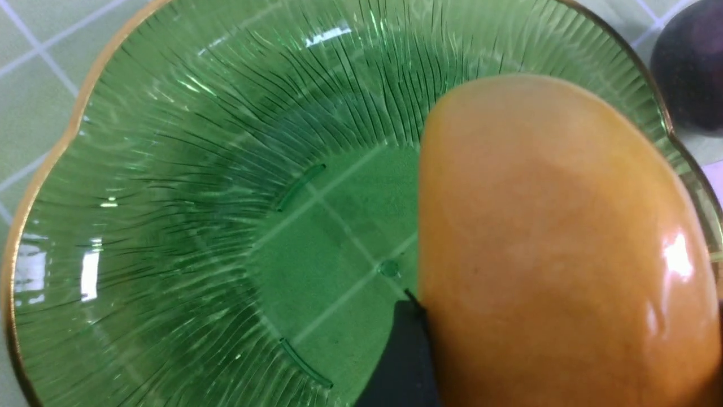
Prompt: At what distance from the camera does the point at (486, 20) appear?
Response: 19.6 cm

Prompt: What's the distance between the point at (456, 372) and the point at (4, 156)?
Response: 18.2 cm

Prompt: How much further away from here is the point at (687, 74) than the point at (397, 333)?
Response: 12.3 cm

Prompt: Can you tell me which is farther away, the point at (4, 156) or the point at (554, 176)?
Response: The point at (4, 156)

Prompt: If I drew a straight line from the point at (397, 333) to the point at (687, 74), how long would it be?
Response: 19.9 cm

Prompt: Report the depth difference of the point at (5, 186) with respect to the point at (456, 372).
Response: 8.6 cm

